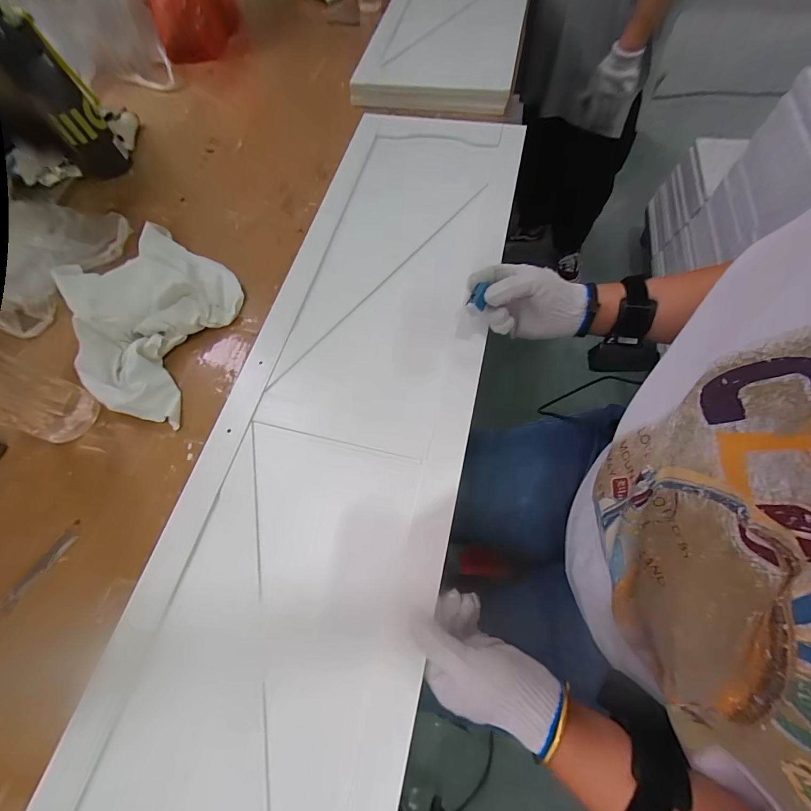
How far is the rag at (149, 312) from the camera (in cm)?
47.0
